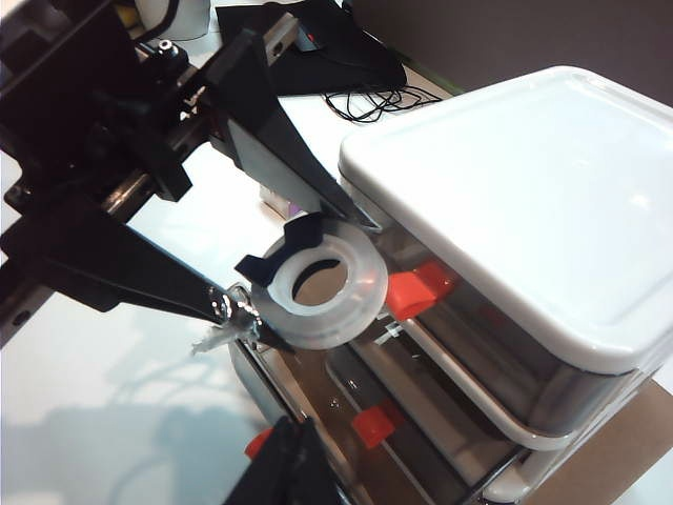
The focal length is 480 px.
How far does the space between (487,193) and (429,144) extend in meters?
0.033

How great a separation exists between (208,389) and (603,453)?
0.902ft

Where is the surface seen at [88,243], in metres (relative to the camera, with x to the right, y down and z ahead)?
(-0.078, -0.002, 0.149)

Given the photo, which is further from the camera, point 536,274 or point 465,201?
point 465,201

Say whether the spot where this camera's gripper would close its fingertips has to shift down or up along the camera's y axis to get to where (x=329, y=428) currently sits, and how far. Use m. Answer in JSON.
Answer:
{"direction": "down", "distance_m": 0.086}

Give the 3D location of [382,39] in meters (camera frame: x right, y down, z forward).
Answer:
(0.072, -0.386, 0.876)

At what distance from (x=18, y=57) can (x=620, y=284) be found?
191 mm

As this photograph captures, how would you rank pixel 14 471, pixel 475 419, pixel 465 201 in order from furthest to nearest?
pixel 14 471 → pixel 475 419 → pixel 465 201

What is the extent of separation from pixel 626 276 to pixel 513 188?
0.048 m

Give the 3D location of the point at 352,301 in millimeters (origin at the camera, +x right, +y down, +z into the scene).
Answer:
(3, 17, 159)

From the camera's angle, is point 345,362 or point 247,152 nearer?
point 247,152

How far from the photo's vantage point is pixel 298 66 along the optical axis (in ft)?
2.602

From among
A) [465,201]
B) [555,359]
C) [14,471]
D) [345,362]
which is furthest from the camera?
[14,471]

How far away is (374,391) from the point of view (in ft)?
0.809

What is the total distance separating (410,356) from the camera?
0.757 ft

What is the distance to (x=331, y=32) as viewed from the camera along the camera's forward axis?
0.901 m

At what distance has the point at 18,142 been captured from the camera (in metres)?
0.151

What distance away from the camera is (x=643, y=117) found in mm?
219

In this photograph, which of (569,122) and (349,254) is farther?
(569,122)

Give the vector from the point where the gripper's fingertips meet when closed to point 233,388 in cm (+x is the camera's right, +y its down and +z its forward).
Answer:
(-7.8, 7.3, 28.6)

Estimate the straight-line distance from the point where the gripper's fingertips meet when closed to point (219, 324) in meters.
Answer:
0.074

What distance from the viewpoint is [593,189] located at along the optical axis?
175 millimetres

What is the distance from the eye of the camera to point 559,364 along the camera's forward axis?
0.137 meters

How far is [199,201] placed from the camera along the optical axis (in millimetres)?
553

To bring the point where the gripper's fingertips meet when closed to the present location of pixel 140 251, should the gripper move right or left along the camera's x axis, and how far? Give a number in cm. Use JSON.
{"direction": "left", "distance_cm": 5.5}

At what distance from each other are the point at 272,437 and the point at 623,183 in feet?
0.523

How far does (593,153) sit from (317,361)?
0.671 feet
